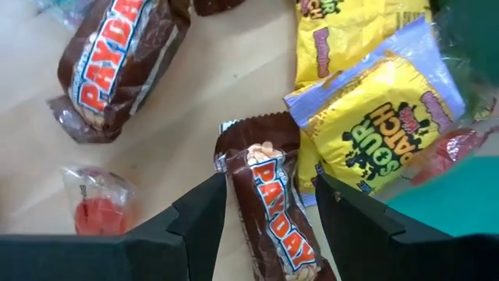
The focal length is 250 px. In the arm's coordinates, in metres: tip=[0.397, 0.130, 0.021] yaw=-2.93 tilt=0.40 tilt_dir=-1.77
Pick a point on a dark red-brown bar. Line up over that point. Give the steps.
Dark red-brown bar: pixel (274, 204)
Spot straight below the gripper: (274, 186)
Error right in the picture ≈ 0.000 m
Error up in the picture ≈ -0.008 m
Picture right, in the arm's axes = (cos(yaw), sin(yaw)) = (cos(-2.93), sin(-2.93)) = (-0.978, -0.210)
Picture up, in the arm's axes = (-sin(yaw), cos(yaw)) = (0.210, -0.978)
Move = error right × picture right + error up × picture up = 0.000 × (-0.978, -0.210) + (-0.008) × (0.210, -0.978) = (-0.002, 0.008) m
Goal = tip + move = (0.397, 0.130) + (-0.002, 0.008) = (0.395, 0.138) m
Distance to move = √((-0.002)² + 0.008²) = 0.008 m
Already lined up (within 0.02 m)? 0.008 < 0.02, so yes
